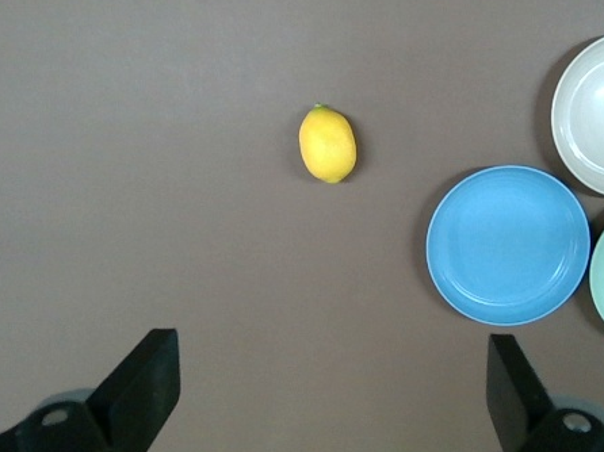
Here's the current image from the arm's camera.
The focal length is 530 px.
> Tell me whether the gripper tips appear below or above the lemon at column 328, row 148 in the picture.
below
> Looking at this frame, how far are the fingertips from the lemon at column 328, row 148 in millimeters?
427
